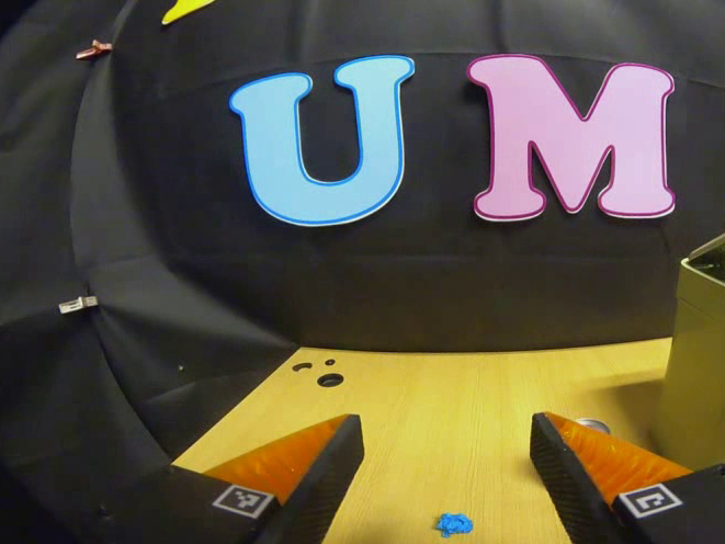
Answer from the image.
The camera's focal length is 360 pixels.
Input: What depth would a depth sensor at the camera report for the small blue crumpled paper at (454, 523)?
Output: 28.5 cm
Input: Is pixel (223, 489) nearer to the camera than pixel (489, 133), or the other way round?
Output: pixel (223, 489)
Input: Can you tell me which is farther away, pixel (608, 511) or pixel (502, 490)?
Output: pixel (502, 490)
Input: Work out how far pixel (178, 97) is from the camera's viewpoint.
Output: 61.7 cm
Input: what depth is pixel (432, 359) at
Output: 69.4 cm
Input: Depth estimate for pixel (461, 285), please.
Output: 59.4 cm
